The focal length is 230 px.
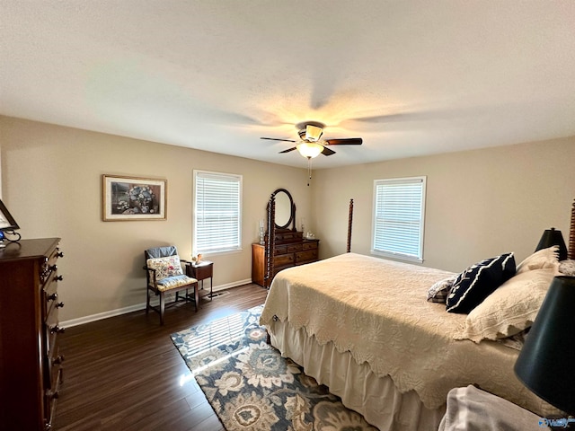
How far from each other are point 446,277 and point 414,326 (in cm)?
128

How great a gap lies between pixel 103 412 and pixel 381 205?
462 centimetres

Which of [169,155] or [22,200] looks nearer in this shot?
[22,200]

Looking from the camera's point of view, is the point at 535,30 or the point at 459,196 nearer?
the point at 535,30

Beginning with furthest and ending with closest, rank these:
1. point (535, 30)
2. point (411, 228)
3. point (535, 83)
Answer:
point (411, 228)
point (535, 83)
point (535, 30)

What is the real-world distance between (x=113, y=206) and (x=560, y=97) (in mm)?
4791

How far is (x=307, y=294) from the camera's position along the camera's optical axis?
7.36ft

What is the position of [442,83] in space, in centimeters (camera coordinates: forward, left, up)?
(168, -112, 96)

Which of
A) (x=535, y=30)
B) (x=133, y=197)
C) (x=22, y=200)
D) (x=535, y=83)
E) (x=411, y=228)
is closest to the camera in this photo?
(x=535, y=30)

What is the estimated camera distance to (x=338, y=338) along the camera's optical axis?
1.93m

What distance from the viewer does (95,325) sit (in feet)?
9.78

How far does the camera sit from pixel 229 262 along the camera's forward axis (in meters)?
4.41

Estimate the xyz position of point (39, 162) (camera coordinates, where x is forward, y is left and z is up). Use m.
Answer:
(2.67, 2.85, 0.61)

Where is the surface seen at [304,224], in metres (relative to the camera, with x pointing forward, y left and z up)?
(5.70, -0.41, -0.23)

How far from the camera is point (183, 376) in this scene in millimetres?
2148

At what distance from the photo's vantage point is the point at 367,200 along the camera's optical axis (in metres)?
4.77

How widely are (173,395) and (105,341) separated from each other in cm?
133

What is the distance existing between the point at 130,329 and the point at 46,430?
64.1 inches

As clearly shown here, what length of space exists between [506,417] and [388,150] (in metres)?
3.35

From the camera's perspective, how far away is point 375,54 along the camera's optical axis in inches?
55.1

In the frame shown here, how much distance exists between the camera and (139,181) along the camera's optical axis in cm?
335

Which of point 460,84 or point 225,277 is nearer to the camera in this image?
point 460,84

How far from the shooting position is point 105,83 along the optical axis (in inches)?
71.1
